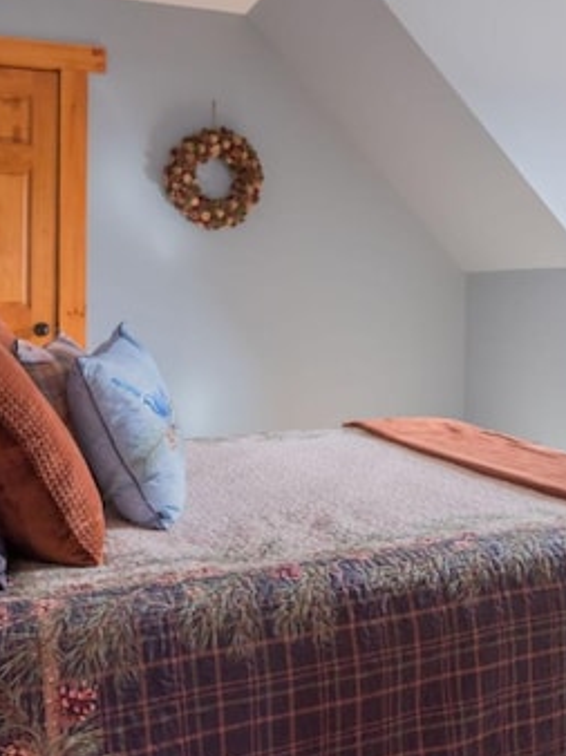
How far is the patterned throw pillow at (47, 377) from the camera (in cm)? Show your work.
Edge pixels: (14, 342), (71, 418)
Real size ≈ 19.8 cm
Apparent size = √((71 − 14)² + (418 − 342)²) = 95 px
Focal length ≈ 920 px
Depth = focal length × real size ÷ apparent size = 920 × 19.8 ÷ 95 = 191.7 cm
